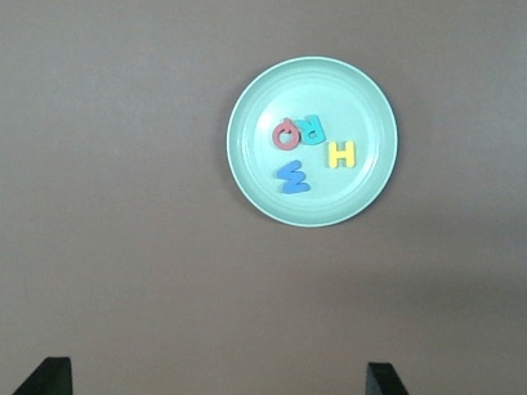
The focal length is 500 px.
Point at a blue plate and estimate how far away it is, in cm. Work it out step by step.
Pixel: (312, 129)
Edge pixels: (227, 141), (396, 141)
Apparent span = 396 - 227 = 169 px
Physical span ≈ 19.9 cm
Distance from the camera = focal length · physical span / apparent span = 500 · 19.9 / 169 = 58.9 cm
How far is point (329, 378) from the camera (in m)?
0.644
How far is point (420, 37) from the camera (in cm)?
59.1
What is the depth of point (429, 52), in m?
0.592
